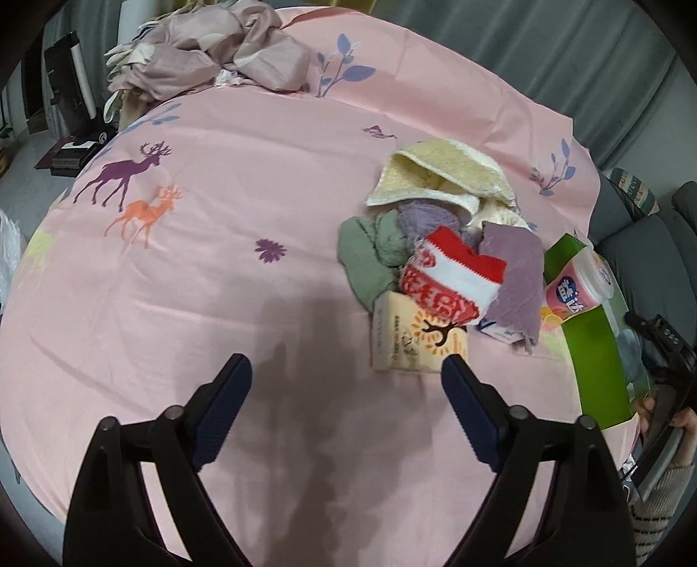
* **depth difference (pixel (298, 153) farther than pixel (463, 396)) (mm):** 190
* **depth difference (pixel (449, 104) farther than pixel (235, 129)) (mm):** 169
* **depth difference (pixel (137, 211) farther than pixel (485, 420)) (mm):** 104
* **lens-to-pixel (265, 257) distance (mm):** 196
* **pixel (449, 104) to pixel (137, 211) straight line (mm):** 569
